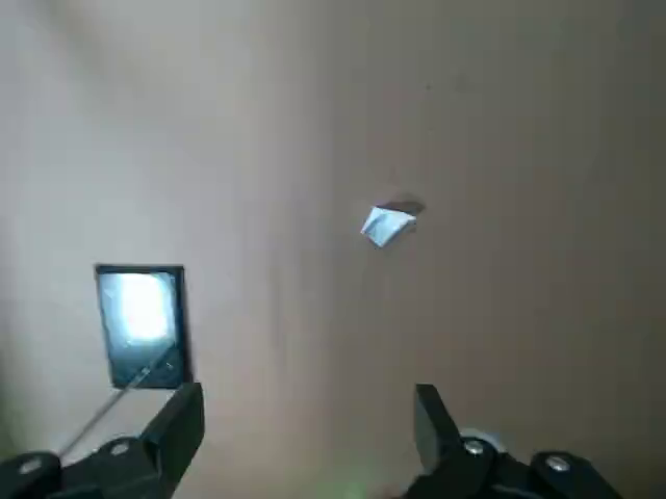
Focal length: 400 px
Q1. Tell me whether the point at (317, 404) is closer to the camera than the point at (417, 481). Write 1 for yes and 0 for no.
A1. 0

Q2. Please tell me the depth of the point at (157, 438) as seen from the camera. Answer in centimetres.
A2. about 10.6 centimetres

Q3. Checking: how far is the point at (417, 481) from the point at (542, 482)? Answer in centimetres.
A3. about 3.2 centimetres

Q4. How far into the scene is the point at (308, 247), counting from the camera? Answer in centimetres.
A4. about 59.0 centimetres

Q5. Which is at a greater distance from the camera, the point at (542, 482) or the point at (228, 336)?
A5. the point at (228, 336)

